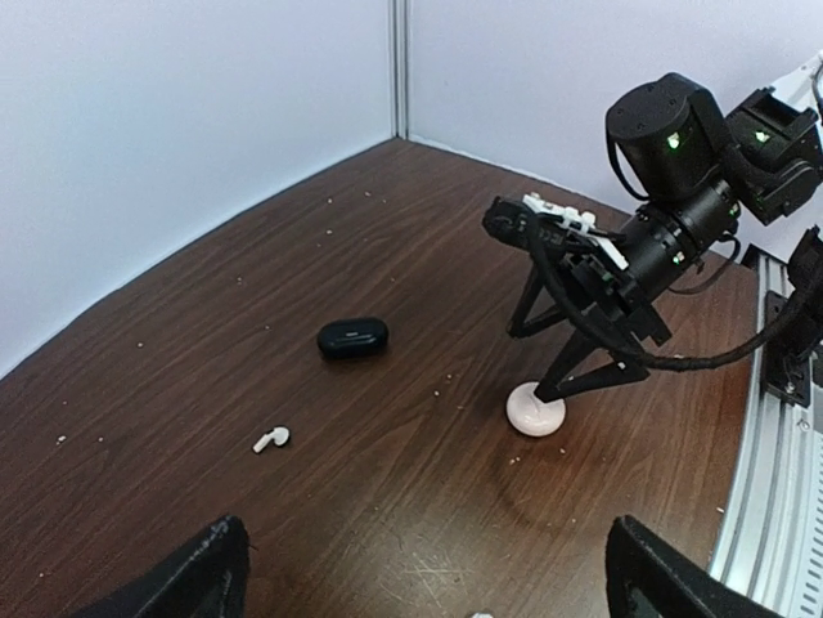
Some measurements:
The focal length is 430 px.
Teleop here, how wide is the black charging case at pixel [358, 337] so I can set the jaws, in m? 0.035 m
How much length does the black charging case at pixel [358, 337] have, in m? around 0.065 m
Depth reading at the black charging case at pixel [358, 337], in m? About 0.394 m from the camera.
